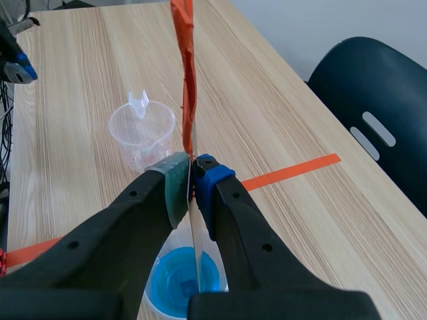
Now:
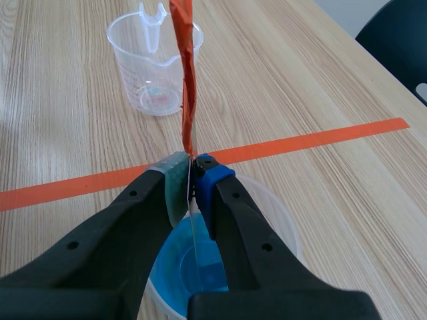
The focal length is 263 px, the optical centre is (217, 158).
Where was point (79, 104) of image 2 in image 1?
[90, 167]
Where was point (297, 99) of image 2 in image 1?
[253, 145]
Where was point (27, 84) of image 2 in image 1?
[50, 154]
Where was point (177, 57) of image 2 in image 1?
[157, 141]
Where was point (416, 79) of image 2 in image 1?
[361, 108]
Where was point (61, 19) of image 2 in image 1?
[68, 92]
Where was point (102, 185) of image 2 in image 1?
hidden
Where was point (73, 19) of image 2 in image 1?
[78, 91]
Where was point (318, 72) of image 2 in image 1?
[272, 119]
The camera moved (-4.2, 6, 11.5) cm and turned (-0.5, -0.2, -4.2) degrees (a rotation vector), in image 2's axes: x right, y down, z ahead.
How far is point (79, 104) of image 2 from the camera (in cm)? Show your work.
Same point in image 1: (90, 167)
Lens distortion: small
Without the rotation = (90, 167) rotated by (0.5, 0.2, 4.2) degrees = (91, 155)
Parallax in y = 155 − 104 = 51 px
Pixels from centre = 155 − 158 = -3 px
Depth = (focal length × move down − pixels from centre × move ahead) ÷ parallax = (263 × 6 − (-3) × 11.5) ÷ 51 = (1578 − (-34.5)) ÷ 51 = 1612.5 ÷ 51 = 31.6 cm
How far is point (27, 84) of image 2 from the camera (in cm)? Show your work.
Same point in image 1: (50, 154)
Lens distortion: too large to triangulate
Depth by eye ≈ 31.4 cm
